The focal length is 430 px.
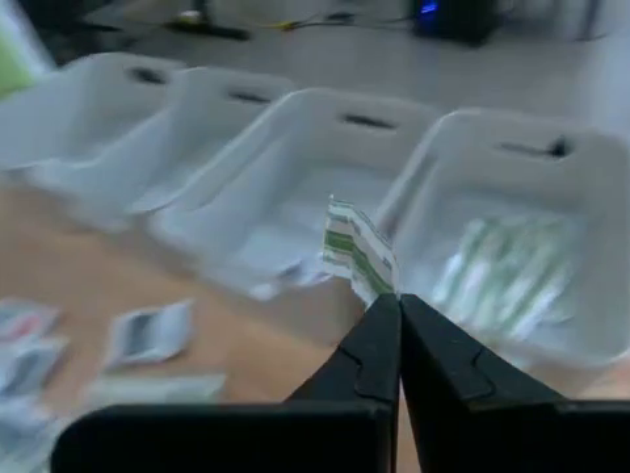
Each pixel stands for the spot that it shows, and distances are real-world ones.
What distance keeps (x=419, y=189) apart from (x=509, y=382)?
0.265 metres

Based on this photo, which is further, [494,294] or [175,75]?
[175,75]

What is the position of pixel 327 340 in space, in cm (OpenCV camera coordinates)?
(0.9, 7.0, 28.7)

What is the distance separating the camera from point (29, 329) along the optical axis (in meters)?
0.345

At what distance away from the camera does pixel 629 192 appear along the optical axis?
236 millimetres

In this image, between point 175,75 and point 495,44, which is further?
point 495,44

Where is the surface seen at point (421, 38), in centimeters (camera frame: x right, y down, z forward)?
(60.7, -111.7, 234.8)

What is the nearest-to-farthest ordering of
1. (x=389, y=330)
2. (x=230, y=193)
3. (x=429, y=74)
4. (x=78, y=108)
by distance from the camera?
(x=389, y=330)
(x=230, y=193)
(x=78, y=108)
(x=429, y=74)

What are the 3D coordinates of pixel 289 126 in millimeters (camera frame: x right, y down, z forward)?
(-22, -98, 386)

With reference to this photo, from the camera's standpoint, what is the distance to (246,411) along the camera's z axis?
3.6cm

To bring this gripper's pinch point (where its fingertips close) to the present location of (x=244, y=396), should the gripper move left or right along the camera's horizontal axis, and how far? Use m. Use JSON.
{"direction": "left", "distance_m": 0.066}

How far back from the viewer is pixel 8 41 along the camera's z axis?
18.33 inches

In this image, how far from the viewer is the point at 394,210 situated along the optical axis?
0.278 m

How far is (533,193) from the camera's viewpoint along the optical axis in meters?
0.335

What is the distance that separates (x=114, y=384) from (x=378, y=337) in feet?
0.908

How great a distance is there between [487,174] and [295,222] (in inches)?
6.67

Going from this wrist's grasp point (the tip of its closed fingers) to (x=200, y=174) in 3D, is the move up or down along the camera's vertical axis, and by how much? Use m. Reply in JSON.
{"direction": "up", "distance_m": 0.064}

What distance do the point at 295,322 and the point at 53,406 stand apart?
0.169 meters

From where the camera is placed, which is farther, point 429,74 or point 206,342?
point 429,74

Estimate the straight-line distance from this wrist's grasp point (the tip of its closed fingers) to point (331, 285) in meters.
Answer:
0.124

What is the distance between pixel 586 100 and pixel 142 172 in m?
1.910

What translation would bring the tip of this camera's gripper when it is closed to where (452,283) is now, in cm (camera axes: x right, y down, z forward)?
(7.9, 1.5, 19.6)

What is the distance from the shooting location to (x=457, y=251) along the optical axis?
0.322 meters

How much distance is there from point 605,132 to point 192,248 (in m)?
0.291

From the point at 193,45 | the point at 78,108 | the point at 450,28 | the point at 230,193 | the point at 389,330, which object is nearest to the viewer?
the point at 389,330

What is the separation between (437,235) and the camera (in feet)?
1.110

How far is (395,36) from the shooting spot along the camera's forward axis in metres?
2.424
